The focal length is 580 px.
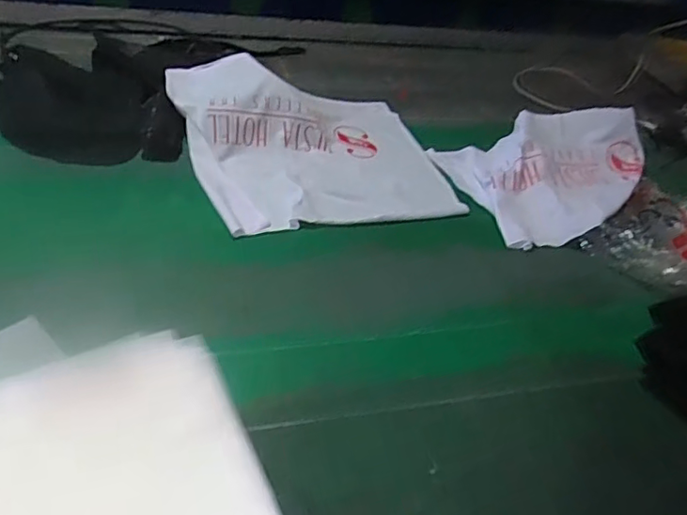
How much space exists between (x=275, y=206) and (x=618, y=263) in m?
0.442

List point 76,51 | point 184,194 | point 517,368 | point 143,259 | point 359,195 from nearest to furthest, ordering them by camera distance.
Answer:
point 517,368 < point 143,259 < point 184,194 < point 359,195 < point 76,51

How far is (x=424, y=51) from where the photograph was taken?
1.277 metres

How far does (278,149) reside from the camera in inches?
33.24

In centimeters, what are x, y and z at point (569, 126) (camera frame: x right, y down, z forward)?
(33.2, -19.4, 88.6)

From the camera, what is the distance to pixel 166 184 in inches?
29.02

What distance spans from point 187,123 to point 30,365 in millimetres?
407

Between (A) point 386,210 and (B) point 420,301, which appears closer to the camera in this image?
(B) point 420,301

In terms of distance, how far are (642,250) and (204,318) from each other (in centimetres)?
54.6

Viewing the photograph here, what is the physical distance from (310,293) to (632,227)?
17.47 inches

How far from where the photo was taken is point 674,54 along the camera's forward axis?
1278 mm

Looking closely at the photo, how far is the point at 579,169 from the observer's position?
87.7cm

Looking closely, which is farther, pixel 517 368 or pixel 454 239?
pixel 454 239

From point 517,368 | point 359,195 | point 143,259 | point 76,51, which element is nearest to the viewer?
point 517,368

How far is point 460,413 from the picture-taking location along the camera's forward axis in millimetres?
548

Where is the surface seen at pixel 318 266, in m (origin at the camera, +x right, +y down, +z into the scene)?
(-0.030, 0.010, 0.669)

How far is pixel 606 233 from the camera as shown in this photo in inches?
30.42

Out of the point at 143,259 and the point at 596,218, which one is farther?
the point at 596,218

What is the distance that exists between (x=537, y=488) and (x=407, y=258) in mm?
290

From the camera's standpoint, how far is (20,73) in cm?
78.7

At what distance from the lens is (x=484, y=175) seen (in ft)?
2.795

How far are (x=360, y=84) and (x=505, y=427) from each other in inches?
29.98

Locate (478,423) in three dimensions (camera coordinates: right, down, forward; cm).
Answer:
(12.2, 15.1, 53.8)
